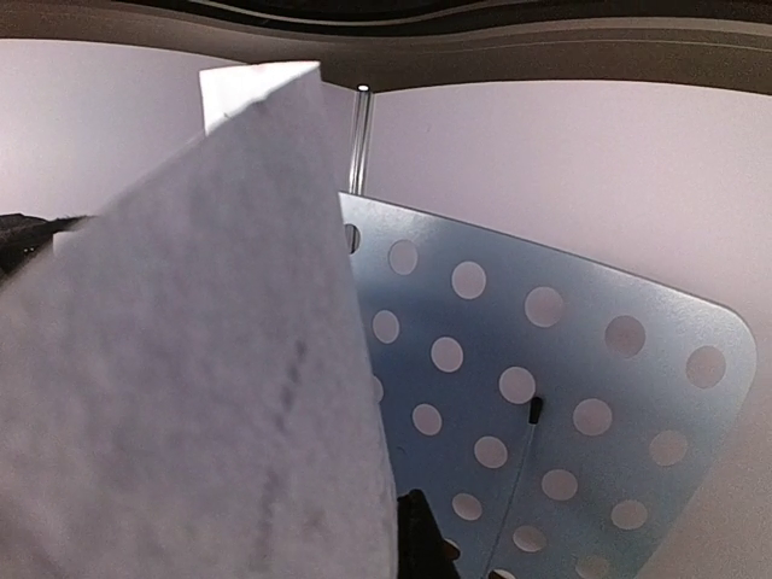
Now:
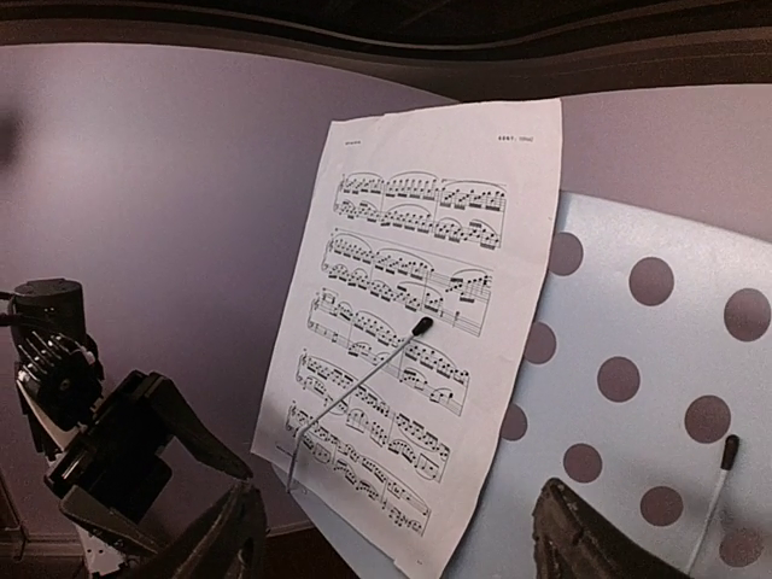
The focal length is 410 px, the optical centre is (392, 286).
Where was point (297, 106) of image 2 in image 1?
[189, 97]
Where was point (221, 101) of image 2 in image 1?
[116, 95]
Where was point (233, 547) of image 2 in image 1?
on the gripper
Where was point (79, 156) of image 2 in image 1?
out of view
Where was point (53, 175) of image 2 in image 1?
out of view
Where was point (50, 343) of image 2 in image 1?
out of view
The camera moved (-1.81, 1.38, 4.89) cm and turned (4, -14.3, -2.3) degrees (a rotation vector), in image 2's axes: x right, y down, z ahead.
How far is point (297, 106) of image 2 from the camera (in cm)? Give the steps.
Match in image 1: (189, 97)
Lens distortion: too large to triangulate
Depth by eye ≈ 67.5 cm
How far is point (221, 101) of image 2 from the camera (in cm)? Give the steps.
Match in image 1: (116, 95)
Lens distortion: too large to triangulate
Depth by eye ≈ 60.1 cm
